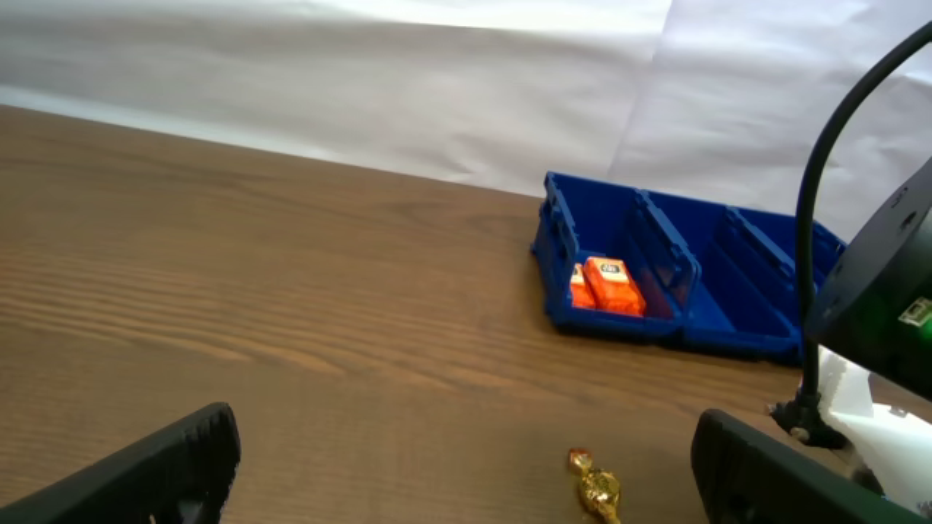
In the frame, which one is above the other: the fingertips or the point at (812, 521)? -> The fingertips
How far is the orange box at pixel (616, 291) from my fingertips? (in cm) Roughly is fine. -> 33 cm
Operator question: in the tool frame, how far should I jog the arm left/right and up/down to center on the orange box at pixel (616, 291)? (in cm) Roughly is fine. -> Right by 12 cm; down by 13 cm
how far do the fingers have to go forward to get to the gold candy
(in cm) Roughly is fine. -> 11 cm
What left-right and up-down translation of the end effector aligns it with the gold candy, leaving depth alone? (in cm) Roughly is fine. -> Right by 7 cm; down by 16 cm
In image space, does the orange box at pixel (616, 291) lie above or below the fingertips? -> Above
